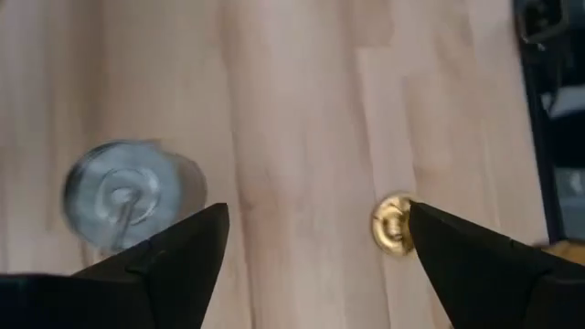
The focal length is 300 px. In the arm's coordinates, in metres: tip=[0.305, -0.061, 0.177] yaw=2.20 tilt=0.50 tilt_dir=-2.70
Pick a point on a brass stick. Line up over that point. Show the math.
Brass stick: at (393, 224)
Going straight down, the gripper lands at: (286, 213)
Gap right in the picture ≈ 0.109 m
Gap up in the picture ≈ -0.011 m
Picture right, in the arm's axes = (cos(yaw), sin(yaw)) = (cos(2.20), sin(2.20)) = (-0.589, 0.808)
Picture up, in the arm's axes = (-sin(yaw), cos(yaw)) = (-0.808, -0.589)
Move = gap right · picture right + gap up · picture up = 0.109 · (-0.589, 0.808) + (-0.011) · (-0.808, -0.589) = (-0.055, 0.095) m
Goal = tip + move = (0.305, -0.061) + (-0.055, 0.095) = (0.250, 0.034) m
Distance to move = √((-0.055)² + 0.095²) = 0.110 m
Already lined up (within 0.02 m)? 0.110 ≥ 0.02, so no
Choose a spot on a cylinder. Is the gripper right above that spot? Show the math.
Cylinder: at (129, 196)
Going straight down, the gripper lands at: (286, 213)
Gap right in the picture ≈ -0.111 m
Gap up in the picture ≈ 0.012 m
Picture right, in the arm's axes = (cos(yaw), sin(yaw)) = (cos(2.20), sin(2.20)) = (-0.589, 0.808)
Picture up, in the arm's axes = (-sin(yaw), cos(yaw)) = (-0.808, -0.589)
Move = gap right · picture right + gap up · picture up = -0.111 · (-0.589, 0.808) + 0.012 · (-0.808, -0.589) = (0.056, -0.097) m
Goal = tip + move = (0.305, -0.061) + (0.056, -0.097) = (0.361, -0.158) m
Distance to move = √(0.056² + (-0.097)²) = 0.112 m
Lined up (within 0.02 m)? 0.112 ≥ 0.02, so no
